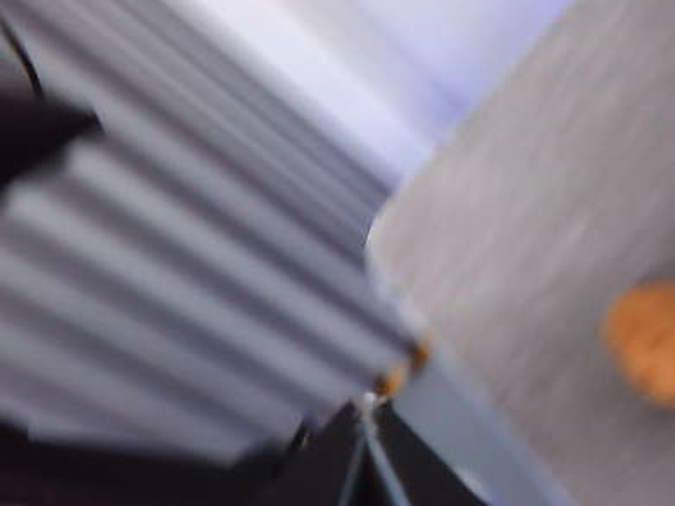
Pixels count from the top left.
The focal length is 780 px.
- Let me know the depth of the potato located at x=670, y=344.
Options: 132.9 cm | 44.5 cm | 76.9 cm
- 44.5 cm
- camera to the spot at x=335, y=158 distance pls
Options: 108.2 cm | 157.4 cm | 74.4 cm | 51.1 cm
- 157.4 cm
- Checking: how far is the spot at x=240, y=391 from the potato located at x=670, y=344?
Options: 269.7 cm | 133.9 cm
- 133.9 cm
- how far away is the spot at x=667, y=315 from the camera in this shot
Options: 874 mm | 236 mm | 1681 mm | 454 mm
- 454 mm
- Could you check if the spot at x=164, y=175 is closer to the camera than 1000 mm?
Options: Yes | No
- No
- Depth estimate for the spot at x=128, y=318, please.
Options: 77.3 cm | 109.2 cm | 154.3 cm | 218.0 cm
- 154.3 cm
